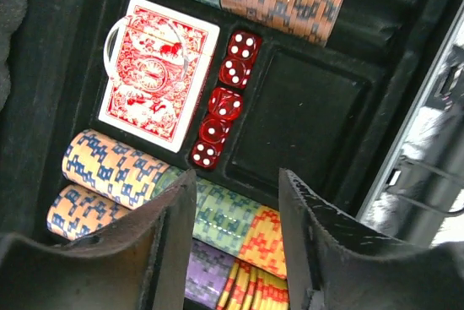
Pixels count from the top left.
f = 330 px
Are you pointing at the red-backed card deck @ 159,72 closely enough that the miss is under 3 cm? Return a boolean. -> false
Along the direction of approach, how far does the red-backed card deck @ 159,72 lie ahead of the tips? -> 9.5 cm
